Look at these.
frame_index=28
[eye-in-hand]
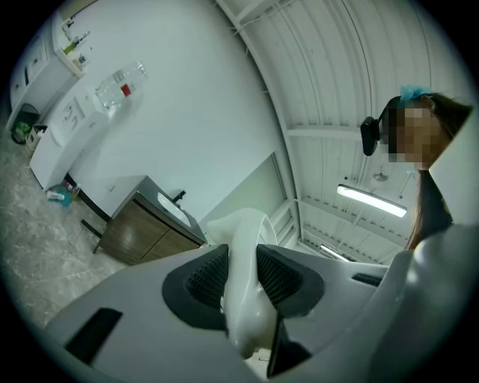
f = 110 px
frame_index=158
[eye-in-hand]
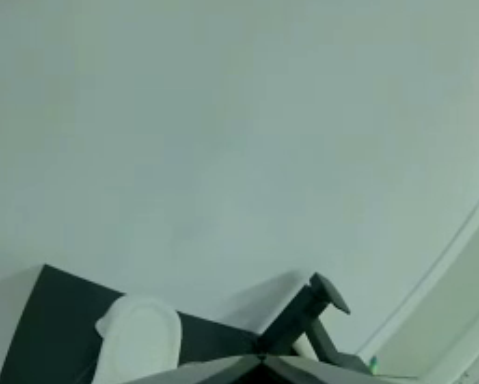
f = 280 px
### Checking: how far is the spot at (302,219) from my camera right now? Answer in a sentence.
The range from the camera to the spot at (302,219) is 43.2 cm.

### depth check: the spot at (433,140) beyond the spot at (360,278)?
no

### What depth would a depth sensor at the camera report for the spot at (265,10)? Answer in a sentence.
In camera coordinates, the spot at (265,10) has a depth of 30.3 cm.

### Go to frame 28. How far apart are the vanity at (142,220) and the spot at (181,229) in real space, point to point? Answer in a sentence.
The real-world distance between the vanity at (142,220) and the spot at (181,229) is approximately 30.8 cm.

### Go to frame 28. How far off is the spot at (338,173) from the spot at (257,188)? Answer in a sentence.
A straight line from the spot at (257,188) to the spot at (338,173) would be 147.9 cm long.

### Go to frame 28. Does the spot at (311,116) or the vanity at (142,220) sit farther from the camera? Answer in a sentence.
Comparing the spot at (311,116) with the vanity at (142,220), the object at greater depth is the spot at (311,116).

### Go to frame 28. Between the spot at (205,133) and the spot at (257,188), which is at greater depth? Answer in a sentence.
Of the spot at (205,133) and the spot at (257,188), the one with the larger depth is the spot at (257,188).

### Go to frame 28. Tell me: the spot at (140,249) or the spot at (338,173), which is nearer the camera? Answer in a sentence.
The spot at (140,249) and the spot at (338,173) differ in depth, and the closer of them is the spot at (140,249).

